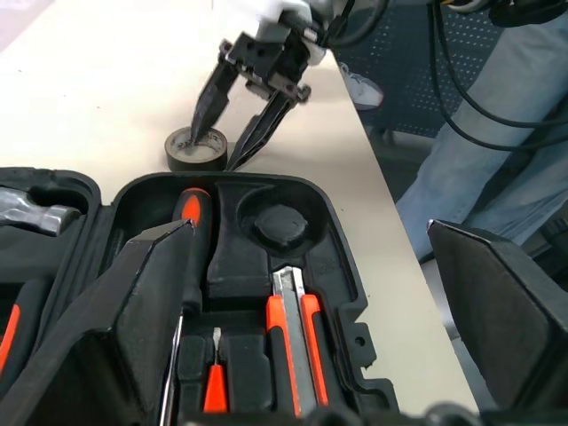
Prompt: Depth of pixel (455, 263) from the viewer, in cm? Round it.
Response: 9

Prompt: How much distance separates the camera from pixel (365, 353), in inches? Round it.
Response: 7

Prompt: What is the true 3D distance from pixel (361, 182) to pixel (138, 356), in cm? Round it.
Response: 26

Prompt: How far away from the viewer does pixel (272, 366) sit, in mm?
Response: 165

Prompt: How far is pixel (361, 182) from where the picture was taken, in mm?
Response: 298

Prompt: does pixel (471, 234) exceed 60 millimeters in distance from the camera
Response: Yes

